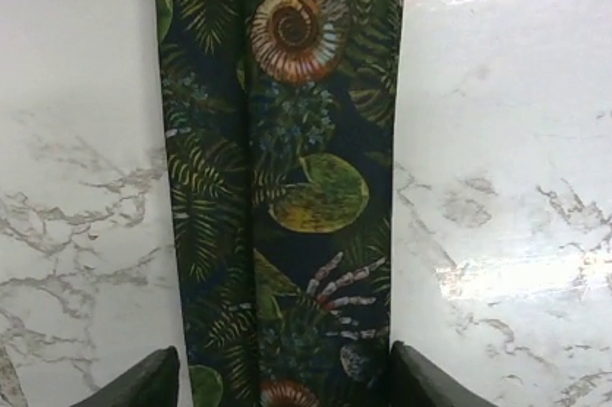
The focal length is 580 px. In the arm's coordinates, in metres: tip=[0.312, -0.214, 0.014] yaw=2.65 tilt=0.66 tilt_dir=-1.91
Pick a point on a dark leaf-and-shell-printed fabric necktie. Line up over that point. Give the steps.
Dark leaf-and-shell-printed fabric necktie: pixel (277, 27)
Going straight down, the gripper lands at: (281, 361)
Gap right in the picture ≈ 0.000 m
Gap up in the picture ≈ 0.080 m
Picture right, in the arm's axes = (cos(yaw), sin(yaw)) = (cos(2.65), sin(2.65)) = (-0.882, 0.472)
Picture up, in the arm's axes = (-sin(yaw), cos(yaw)) = (-0.472, -0.882)
Move = gap right × picture right + gap up × picture up = 0.000 × (-0.882, 0.472) + 0.080 × (-0.472, -0.882) = (-0.038, -0.071) m
Target = tip + move = (0.312, -0.214) + (-0.038, -0.071) = (0.274, -0.285) m
Distance to move = √((-0.038)² + (-0.071)²) = 0.081 m
Lined up before the move (within 0.02 m)? 0.081 ≥ 0.02, so no
